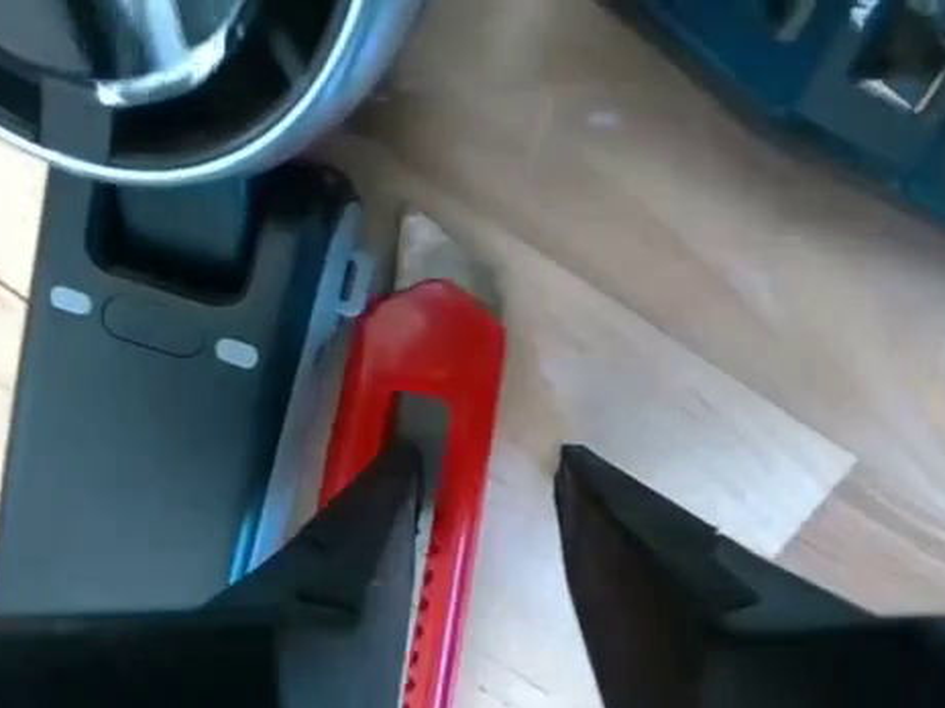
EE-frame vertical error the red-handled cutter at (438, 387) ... up: 0.019 m
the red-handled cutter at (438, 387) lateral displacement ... left: 0.011 m
